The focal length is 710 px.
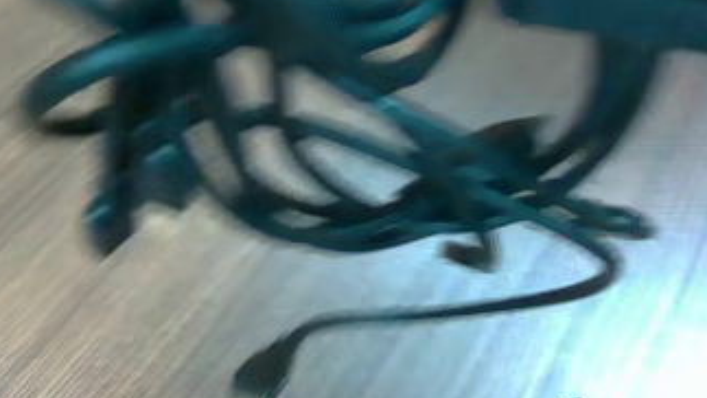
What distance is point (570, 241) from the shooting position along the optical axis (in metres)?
0.438

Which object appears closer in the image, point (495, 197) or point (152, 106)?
point (152, 106)

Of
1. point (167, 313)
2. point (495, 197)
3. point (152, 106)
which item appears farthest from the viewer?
point (167, 313)

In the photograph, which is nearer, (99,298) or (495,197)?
(495,197)

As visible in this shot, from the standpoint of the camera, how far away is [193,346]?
334mm

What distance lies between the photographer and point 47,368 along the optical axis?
1.003 feet

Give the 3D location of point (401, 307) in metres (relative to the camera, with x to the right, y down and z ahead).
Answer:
(0.023, 0.057, 0.382)

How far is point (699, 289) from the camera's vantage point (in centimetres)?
45.3

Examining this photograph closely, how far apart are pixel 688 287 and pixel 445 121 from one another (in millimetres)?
169

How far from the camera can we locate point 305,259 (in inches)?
14.77

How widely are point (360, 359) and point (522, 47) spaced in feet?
0.825

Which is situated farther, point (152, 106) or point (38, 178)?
point (38, 178)

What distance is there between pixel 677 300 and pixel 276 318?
0.238 m

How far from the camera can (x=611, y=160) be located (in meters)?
0.476

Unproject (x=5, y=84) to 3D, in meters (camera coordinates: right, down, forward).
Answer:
(-0.189, -0.063, 0.362)

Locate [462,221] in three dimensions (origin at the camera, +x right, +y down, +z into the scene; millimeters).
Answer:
(28, 6, 201)

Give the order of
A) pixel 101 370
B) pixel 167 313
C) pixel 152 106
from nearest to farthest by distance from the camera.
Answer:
pixel 152 106 < pixel 101 370 < pixel 167 313

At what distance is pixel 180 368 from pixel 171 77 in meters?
0.218

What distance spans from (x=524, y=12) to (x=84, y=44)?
1.016ft

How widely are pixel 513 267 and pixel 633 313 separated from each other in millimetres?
73

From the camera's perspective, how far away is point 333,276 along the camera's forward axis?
0.376m

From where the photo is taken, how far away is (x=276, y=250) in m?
0.372

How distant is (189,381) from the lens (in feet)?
1.070
